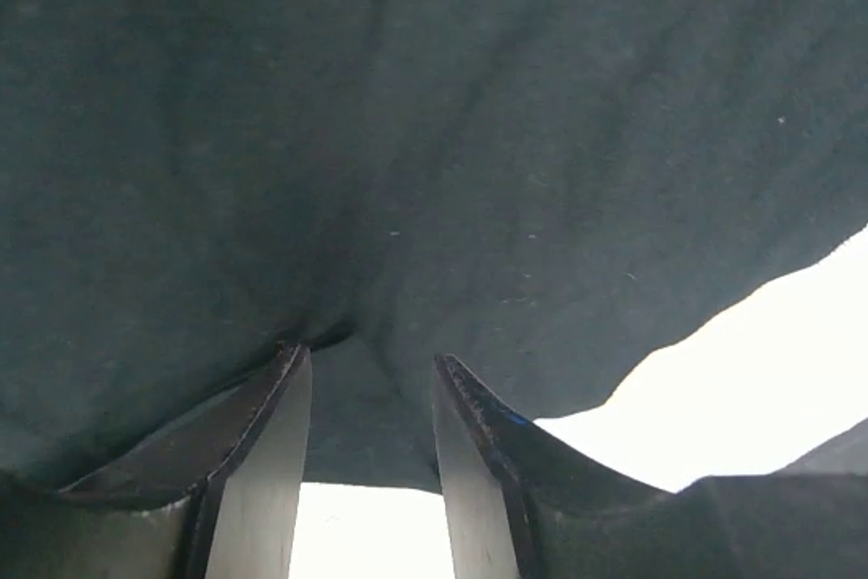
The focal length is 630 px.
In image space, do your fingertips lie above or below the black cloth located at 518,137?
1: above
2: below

2

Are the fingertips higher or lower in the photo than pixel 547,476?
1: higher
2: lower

1

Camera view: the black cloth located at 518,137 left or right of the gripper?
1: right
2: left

1

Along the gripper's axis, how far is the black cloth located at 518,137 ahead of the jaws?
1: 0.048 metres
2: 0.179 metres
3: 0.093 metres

1

